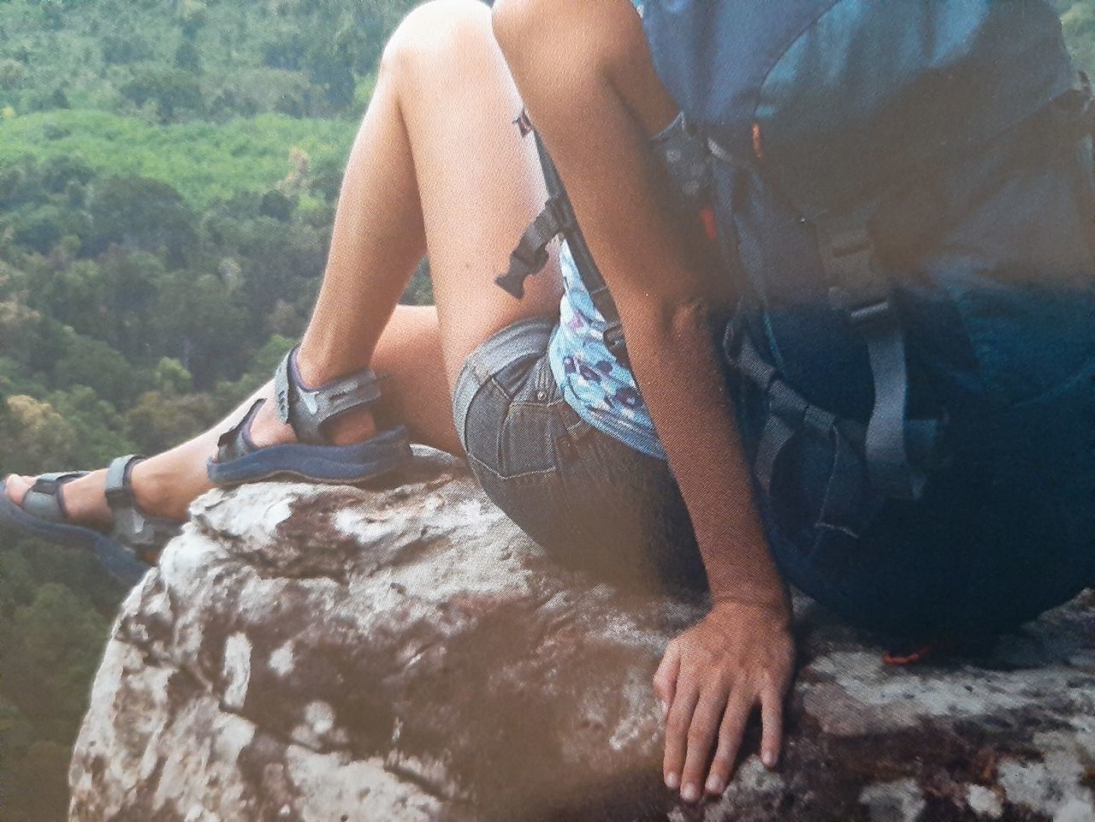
How long would a straight line from the backpack buckle at x=864, y=308 to the grey strap at x=879, y=343 be? (Unit: m)
approx. 0.029m
